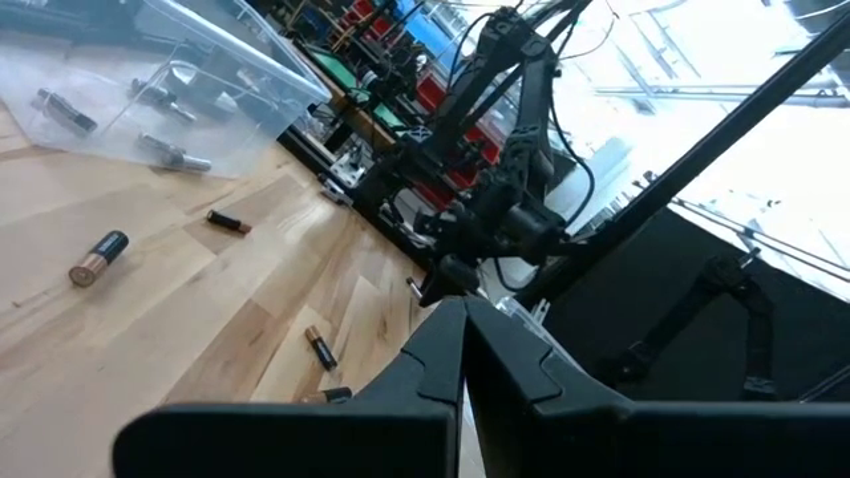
### Forward gap along the gripper's axis between gripper tips and the copper-topped battery in inches?
6 in

### Tell me the sideways offset of the copper-topped battery relative to the end effector. In inches, please.
9 in to the left

